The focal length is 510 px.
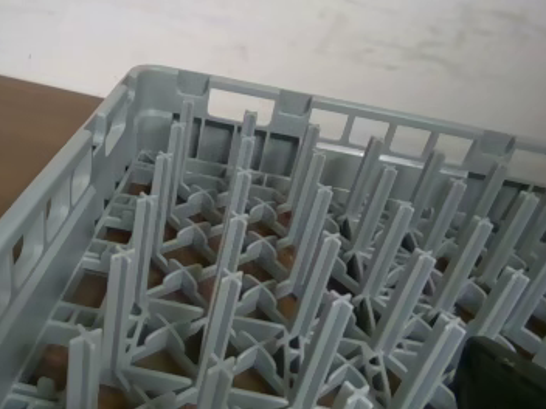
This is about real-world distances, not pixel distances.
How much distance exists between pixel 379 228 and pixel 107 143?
0.788 feet

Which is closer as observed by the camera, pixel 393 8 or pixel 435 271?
pixel 435 271

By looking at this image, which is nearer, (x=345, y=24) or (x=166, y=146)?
(x=166, y=146)

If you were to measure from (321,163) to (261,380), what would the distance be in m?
0.17

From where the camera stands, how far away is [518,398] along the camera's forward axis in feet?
0.28

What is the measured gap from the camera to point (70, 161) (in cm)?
28.1

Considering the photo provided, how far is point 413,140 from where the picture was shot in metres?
0.58

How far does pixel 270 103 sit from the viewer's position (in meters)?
0.54

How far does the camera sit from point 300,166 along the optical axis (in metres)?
0.46

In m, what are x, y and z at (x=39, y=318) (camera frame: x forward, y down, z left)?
(0.266, 0.063, 0.128)

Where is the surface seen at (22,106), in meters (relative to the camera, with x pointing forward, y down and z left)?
(0.547, -0.114, 0.291)

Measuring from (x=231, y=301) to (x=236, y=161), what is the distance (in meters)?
0.23

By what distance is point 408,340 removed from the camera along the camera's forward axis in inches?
14.00

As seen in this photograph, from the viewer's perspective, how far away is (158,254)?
360 mm

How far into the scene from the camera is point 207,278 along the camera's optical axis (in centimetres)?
35.7

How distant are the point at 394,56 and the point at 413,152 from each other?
0.11 meters

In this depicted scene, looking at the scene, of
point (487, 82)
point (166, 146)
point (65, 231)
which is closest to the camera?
point (65, 231)

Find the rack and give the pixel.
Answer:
(335, 284)
